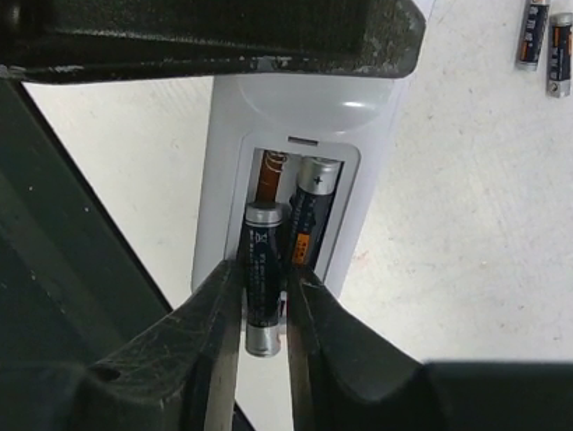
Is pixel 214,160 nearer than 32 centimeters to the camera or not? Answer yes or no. yes
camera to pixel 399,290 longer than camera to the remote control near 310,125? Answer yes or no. yes
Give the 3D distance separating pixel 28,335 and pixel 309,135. 325 millimeters
